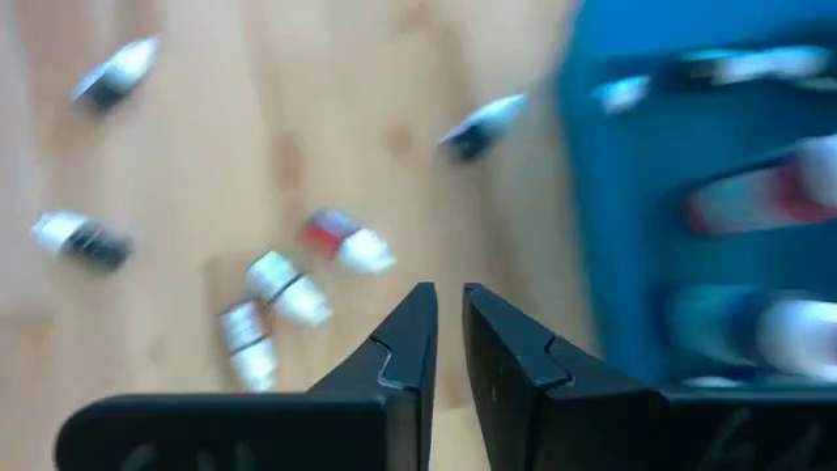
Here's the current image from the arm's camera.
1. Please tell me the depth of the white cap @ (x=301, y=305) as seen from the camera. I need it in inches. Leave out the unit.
8.9
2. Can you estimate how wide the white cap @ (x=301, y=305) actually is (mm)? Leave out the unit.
26
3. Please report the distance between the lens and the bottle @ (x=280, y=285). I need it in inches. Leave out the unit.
8.9
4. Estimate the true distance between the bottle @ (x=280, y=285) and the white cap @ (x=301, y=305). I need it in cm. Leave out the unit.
1.5
